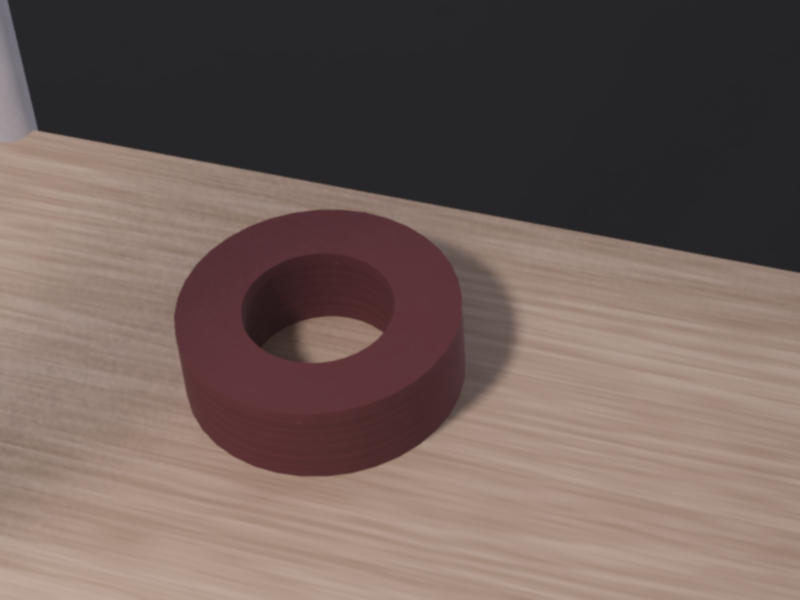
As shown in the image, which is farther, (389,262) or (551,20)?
(551,20)

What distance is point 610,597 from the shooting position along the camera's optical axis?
0.40 meters

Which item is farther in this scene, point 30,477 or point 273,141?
point 273,141

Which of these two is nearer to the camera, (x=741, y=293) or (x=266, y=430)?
(x=266, y=430)

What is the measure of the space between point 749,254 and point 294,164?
0.21 metres

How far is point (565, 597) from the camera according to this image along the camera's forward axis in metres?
0.41

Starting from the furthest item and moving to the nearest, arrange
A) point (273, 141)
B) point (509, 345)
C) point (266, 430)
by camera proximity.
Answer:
point (273, 141) > point (509, 345) > point (266, 430)

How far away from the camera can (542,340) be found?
45.4cm

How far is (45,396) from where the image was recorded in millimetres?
451

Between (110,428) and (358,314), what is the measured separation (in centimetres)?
5.9

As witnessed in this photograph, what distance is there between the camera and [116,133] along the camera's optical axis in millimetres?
1005

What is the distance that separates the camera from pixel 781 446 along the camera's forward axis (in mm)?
429

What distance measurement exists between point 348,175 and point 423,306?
1.776ft

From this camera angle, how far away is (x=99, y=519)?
42.6 centimetres

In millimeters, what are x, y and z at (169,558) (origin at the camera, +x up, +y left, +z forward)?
(-51, 45, 418)

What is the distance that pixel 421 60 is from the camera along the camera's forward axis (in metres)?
1.03

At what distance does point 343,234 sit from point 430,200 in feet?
1.66

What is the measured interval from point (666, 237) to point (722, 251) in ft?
0.08

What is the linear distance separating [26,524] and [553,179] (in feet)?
1.85

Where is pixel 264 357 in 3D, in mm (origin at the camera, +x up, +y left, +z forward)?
(-12, 27, 429)

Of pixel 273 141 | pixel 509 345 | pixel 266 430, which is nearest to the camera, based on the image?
pixel 266 430

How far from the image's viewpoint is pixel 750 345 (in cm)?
44.9

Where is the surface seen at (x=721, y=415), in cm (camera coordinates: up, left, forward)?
(-2.4, -6.6, 43.5)
